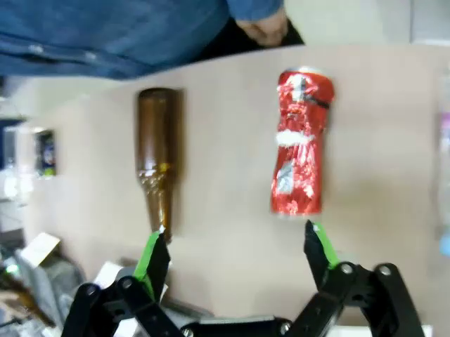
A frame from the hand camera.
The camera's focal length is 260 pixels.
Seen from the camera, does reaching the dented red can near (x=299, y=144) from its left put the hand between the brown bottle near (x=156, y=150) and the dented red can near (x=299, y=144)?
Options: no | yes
yes

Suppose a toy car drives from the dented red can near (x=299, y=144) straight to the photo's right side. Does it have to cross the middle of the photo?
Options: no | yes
no

